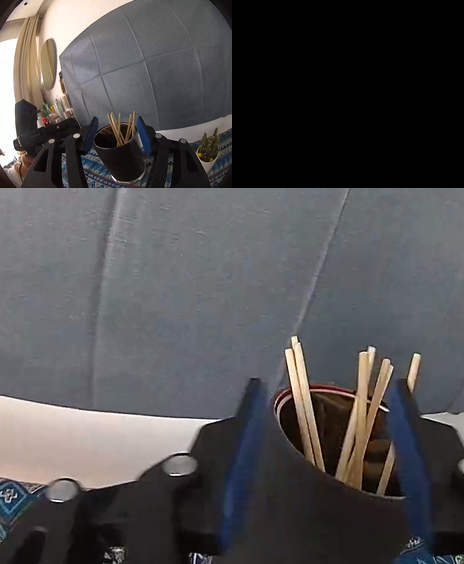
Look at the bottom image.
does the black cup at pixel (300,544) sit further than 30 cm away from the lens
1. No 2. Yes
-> 1.
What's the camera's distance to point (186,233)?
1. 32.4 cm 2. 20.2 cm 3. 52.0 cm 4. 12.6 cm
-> 1.
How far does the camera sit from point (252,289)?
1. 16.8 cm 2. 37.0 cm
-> 2.
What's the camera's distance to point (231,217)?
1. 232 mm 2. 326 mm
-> 2.
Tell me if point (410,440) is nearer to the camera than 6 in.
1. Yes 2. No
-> 1.
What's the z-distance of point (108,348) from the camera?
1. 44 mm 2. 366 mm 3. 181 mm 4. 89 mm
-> 2.
